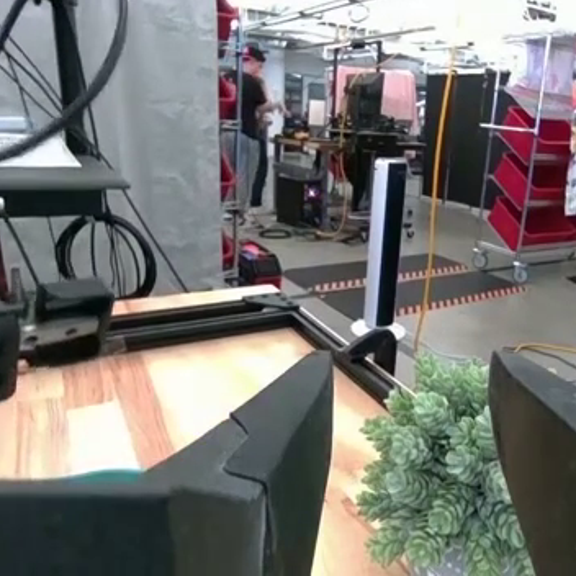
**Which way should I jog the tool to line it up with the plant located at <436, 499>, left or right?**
Right.

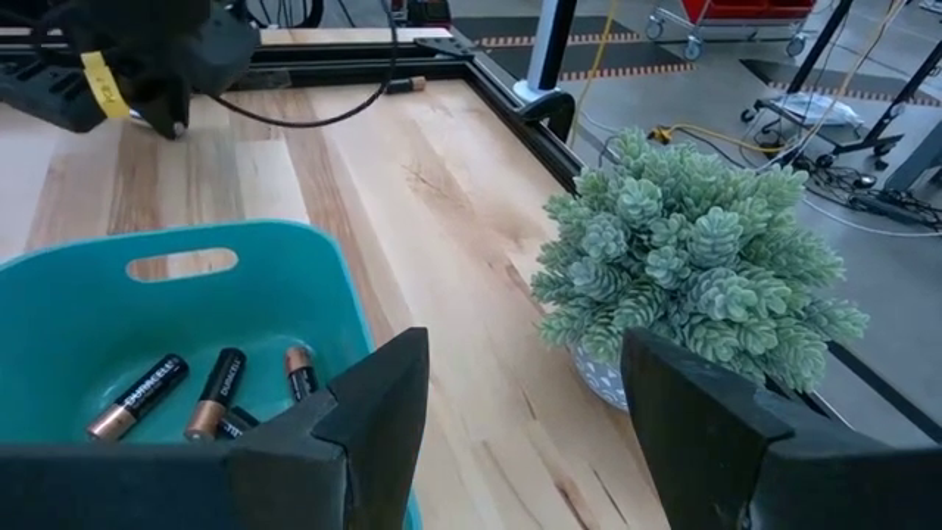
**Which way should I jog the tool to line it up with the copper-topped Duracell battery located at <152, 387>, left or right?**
Left.

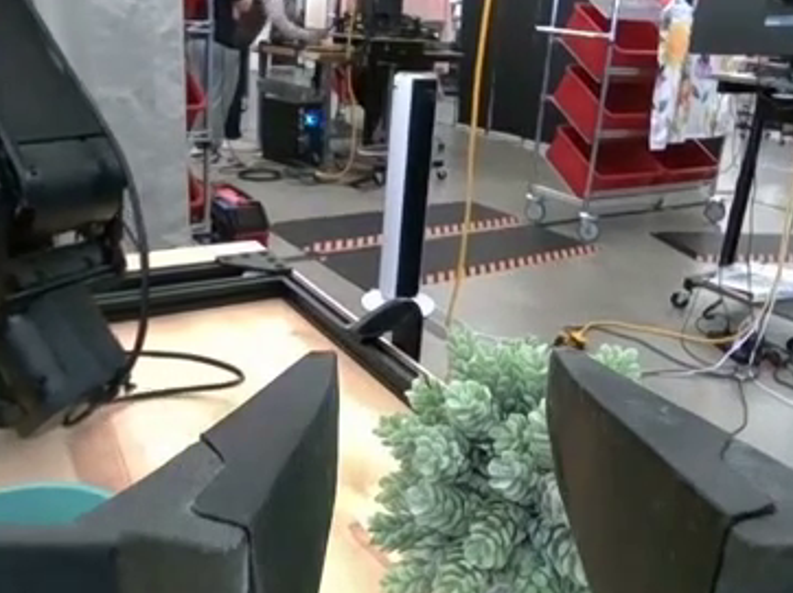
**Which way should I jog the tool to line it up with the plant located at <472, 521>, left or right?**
Right.

